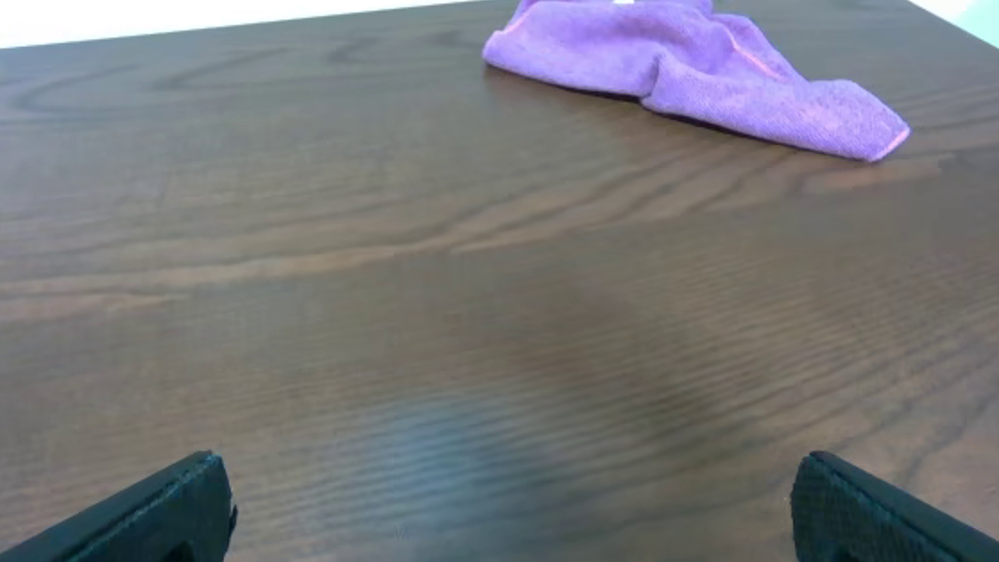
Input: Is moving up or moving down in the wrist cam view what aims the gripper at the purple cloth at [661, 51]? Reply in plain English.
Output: Up, in its own frame.
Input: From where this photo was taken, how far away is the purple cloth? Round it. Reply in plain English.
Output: The purple cloth sits about 0.41 m away.
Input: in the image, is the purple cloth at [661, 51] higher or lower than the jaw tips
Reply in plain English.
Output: In the image, the purple cloth at [661, 51] appears higher than the jaw tips.
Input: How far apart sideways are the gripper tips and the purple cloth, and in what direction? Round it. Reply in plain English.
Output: 0.11 m right, more or less.
